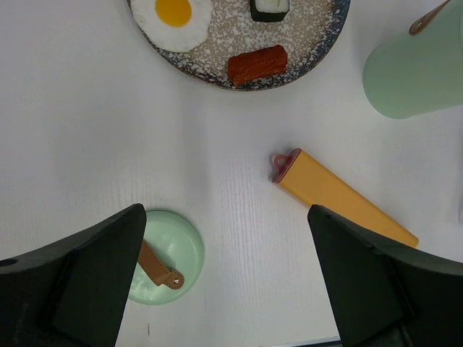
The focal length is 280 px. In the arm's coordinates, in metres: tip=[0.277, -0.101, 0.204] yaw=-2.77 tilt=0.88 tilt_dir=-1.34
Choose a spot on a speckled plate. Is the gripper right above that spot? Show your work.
Speckled plate: pixel (307, 32)
Spot straight below the gripper: (205, 193)
Gap right in the image ≈ 0.124 m
Gap up in the image ≈ 0.199 m
Image right, in the arm's axes = (cos(yaw), sin(yaw)) = (cos(-2.77), sin(-2.77)) = (-0.932, -0.363)
Image up, in the arm's axes = (-sin(yaw), cos(yaw)) = (0.363, -0.932)
Move = gap right × image right + gap up × image up = 0.124 × (-0.932, -0.363) + 0.199 × (0.363, -0.932) = (-0.043, -0.230) m
Goal = tip + move = (0.277, -0.101) + (-0.043, -0.230) = (0.234, -0.331) m
Length of the move = √((-0.043)² + (-0.230)²) = 0.234 m
Lined up (within 0.02 m)? 0.234 ≥ 0.02, so no
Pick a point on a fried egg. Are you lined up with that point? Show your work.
Fried egg: pixel (176, 24)
Spot straight below the gripper: (205, 193)
Gap right in the image ≈ -0.035 m
Gap up in the image ≈ 0.188 m
Image right, in the arm's axes = (cos(yaw), sin(yaw)) = (cos(-2.77), sin(-2.77)) = (-0.932, -0.363)
Image up, in the arm's axes = (-sin(yaw), cos(yaw)) = (0.363, -0.932)
Move = gap right × image right + gap up × image up = -0.035 × (-0.932, -0.363) + 0.188 × (0.363, -0.932) = (0.101, -0.163) m
Goal = tip + move = (0.277, -0.101) + (0.101, -0.163) = (0.378, -0.264) m
Length of the move = √(0.101² + (-0.163)²) = 0.192 m
Lined up (within 0.02 m)? 0.192 ≥ 0.02, so no
